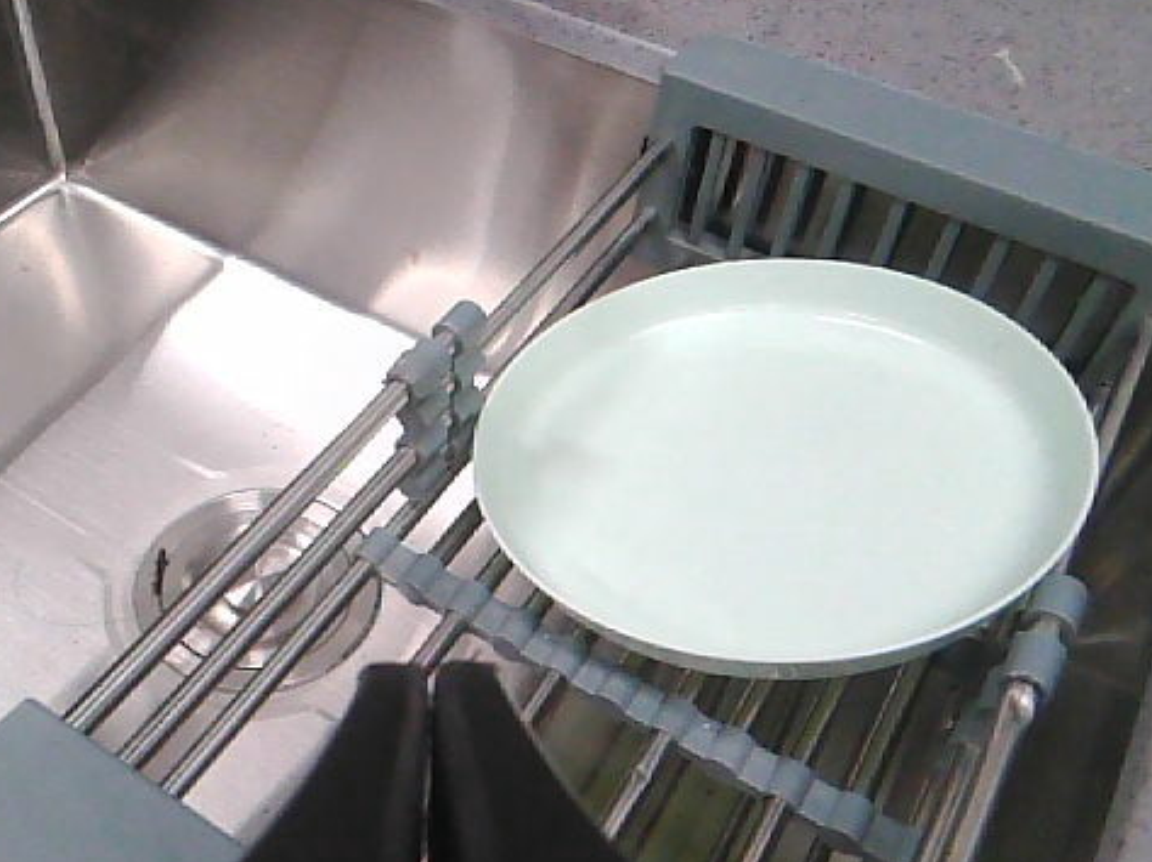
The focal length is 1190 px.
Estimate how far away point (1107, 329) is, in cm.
41.6
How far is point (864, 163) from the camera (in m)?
0.428
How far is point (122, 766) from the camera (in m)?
0.257
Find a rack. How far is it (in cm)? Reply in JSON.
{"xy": [630, 683], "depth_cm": 36.3}
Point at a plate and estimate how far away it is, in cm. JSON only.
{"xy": [781, 447], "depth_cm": 40.0}
